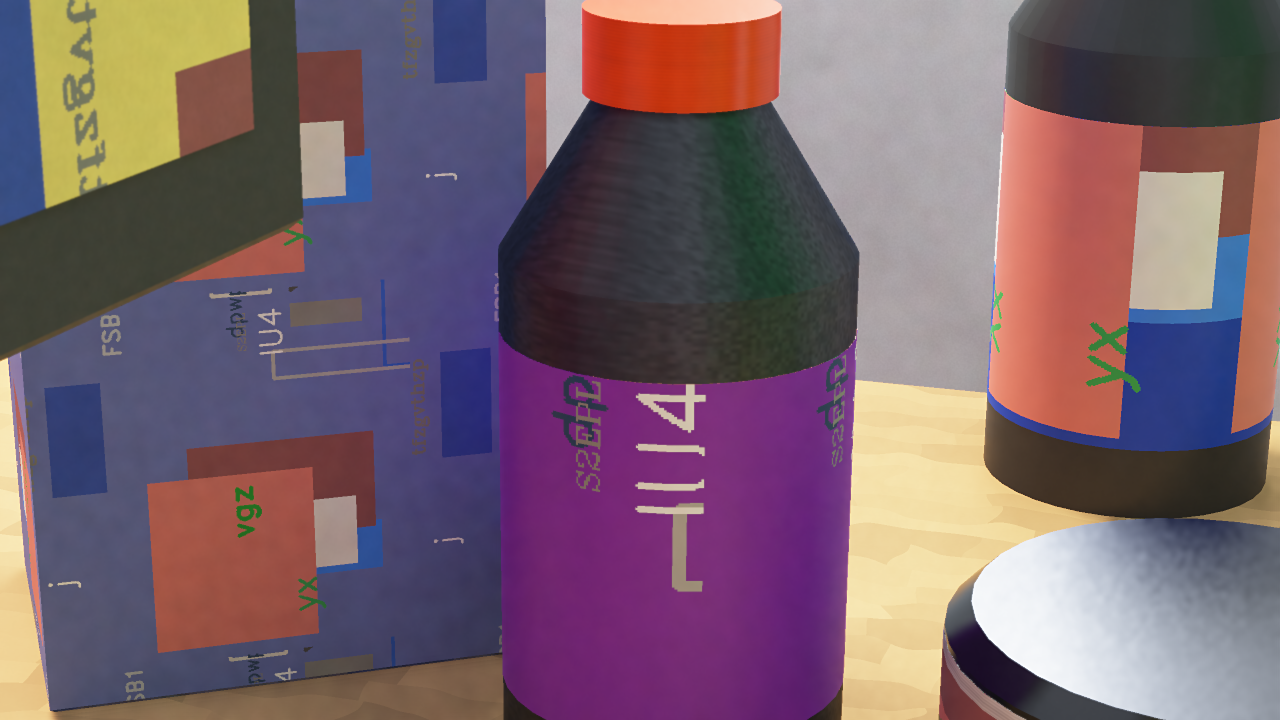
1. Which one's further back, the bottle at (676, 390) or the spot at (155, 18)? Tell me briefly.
It's the bottle at (676, 390).
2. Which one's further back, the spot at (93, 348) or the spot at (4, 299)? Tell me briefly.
It's the spot at (93, 348).
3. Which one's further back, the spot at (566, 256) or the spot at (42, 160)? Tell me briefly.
It's the spot at (566, 256).
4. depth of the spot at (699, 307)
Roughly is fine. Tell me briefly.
The camera is 34 centimeters from the spot at (699, 307).
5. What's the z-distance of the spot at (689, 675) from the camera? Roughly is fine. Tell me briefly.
About 36 centimeters from the camera.
